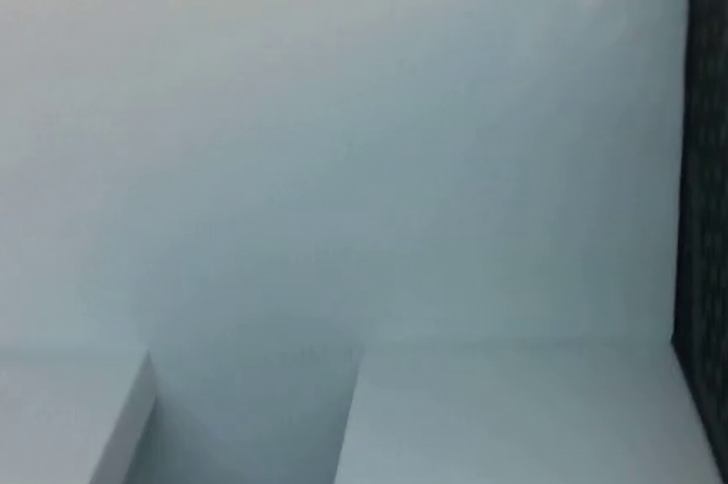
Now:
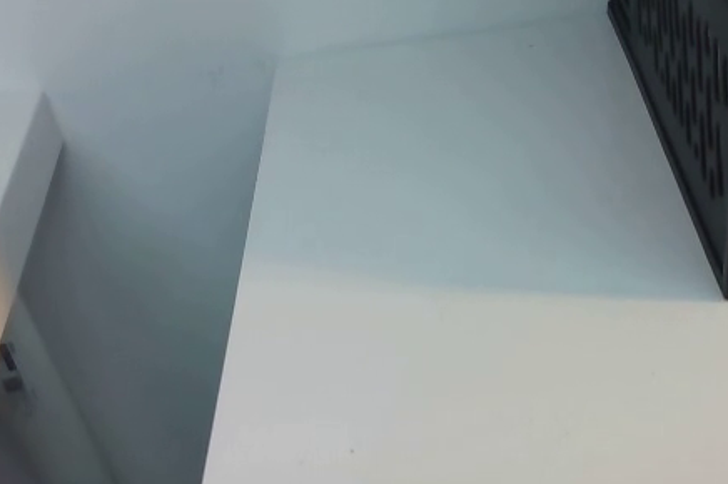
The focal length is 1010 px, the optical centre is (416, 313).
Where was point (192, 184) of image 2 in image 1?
[267, 448]
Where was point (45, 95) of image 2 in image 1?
[149, 356]
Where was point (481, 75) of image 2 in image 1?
[552, 390]
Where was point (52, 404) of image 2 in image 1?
out of view
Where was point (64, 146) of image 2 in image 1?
[157, 402]
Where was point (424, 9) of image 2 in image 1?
[504, 320]
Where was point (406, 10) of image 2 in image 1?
[487, 320]
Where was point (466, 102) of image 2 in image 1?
[537, 417]
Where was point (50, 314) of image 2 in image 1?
out of view
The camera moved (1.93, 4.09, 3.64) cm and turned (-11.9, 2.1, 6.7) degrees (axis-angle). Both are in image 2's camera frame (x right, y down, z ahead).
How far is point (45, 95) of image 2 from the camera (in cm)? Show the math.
In image 1: (149, 356)
Lens distortion: small
Corrected for the turn = (149, 356) rotated by (11.9, -2.1, -6.7) degrees = (101, 178)
Disparity in y = 178 − 95 = 83 px
Pixels from centre = 178 − 313 = -135 px
Depth = (focal length × move down − pixels from centre × move ahead) / disparity = (1010 × 4.09 − (-135) × 3.64) / 83 = (4130.9 − (-491.4)) / 83 = 4622.3 / 83 = 55.7 cm
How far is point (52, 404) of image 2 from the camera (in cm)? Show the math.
In image 1: out of view, so can't triangulate
Depth by eye ≈ 59.2 cm
